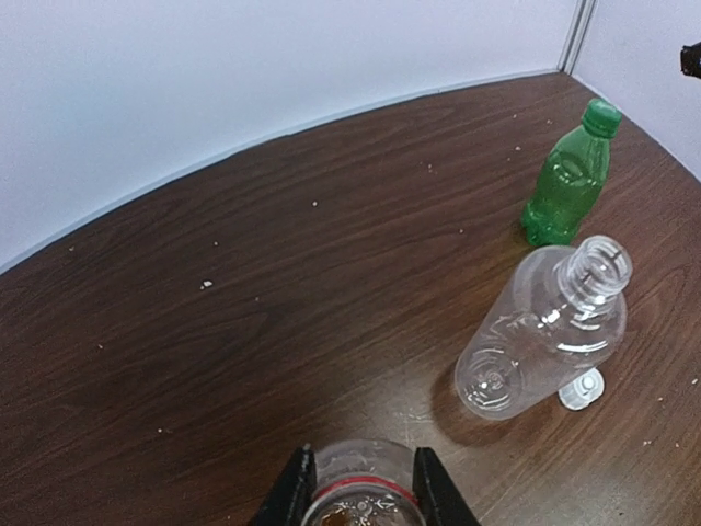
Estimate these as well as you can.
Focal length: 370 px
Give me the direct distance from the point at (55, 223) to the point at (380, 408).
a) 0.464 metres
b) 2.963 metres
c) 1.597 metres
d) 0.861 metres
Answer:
a) 0.464 metres
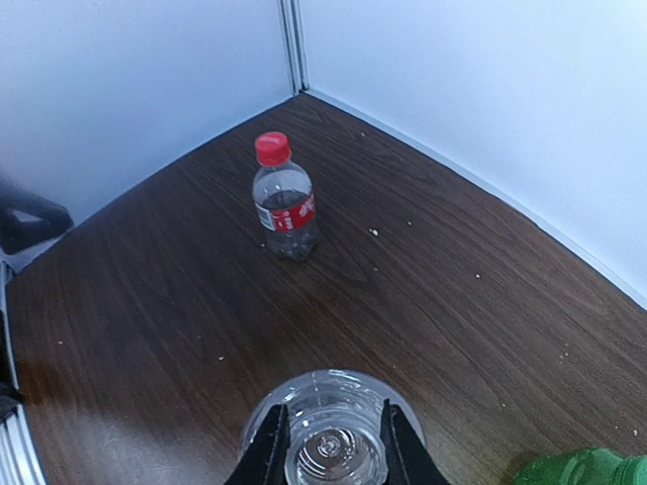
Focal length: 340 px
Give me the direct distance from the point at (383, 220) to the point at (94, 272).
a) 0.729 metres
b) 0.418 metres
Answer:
b) 0.418 metres
